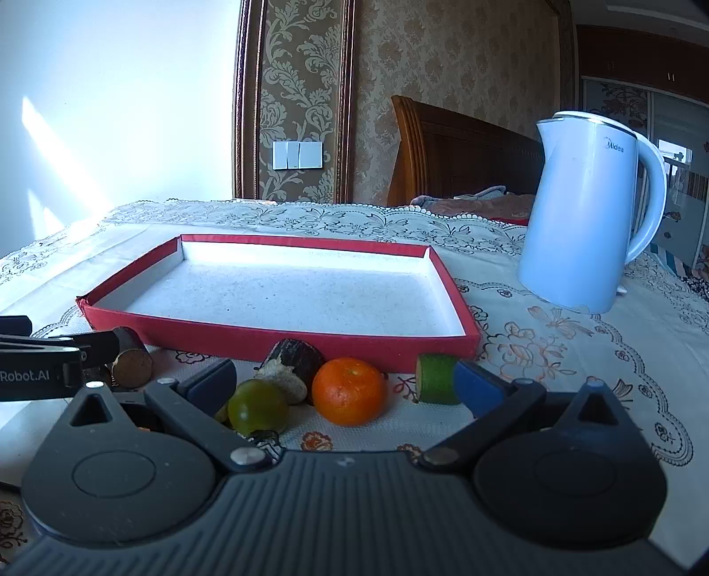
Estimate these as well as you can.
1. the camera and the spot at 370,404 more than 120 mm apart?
yes
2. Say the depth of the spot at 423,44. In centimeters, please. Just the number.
116.5
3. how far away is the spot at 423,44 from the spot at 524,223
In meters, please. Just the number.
0.901
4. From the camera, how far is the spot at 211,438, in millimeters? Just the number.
60
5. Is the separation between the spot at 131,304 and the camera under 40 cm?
yes
